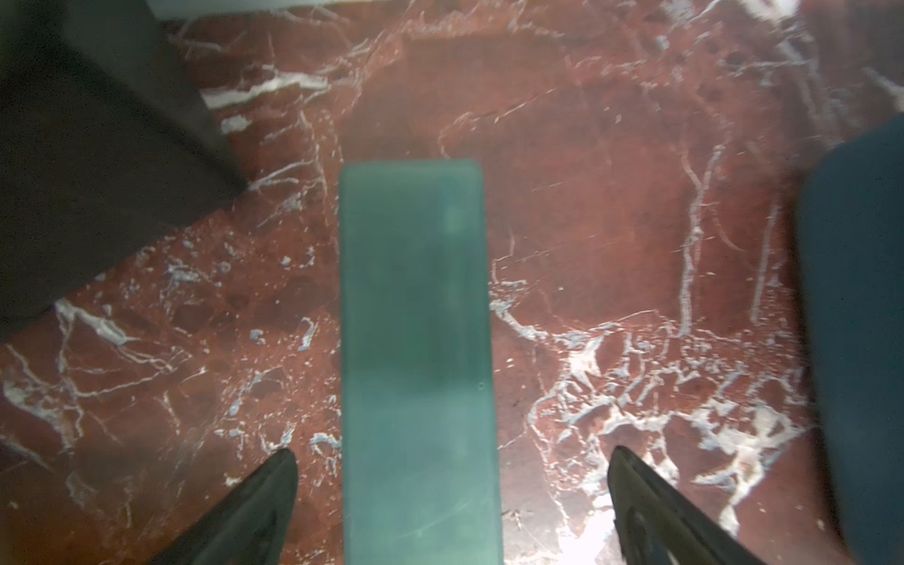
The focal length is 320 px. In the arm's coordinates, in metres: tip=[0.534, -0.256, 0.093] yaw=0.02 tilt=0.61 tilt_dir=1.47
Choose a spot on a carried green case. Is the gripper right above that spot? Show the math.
Carried green case: at (419, 408)
Spot straight below the gripper: (443, 417)
Error right in the image ≈ -0.011 m
Error up in the image ≈ 0.003 m
Image right, in the arm's axes = (cos(yaw), sin(yaw)) = (cos(0.02), sin(0.02)) = (1.000, 0.020)
Image up, in the arm's axes = (-sin(yaw), cos(yaw)) = (-0.020, 1.000)
Move = error right · image right + error up · image up = -0.011 · (1.000, 0.020) + 0.003 · (-0.020, 1.000) = (-0.011, 0.003) m
Goal = tip + move = (0.534, -0.256) + (-0.011, 0.003) = (0.523, -0.253) m
Length of the move = √((-0.011)² + 0.003²) = 0.011 m
Lined up (within 0.02 m)? 0.011 < 0.02, so yes
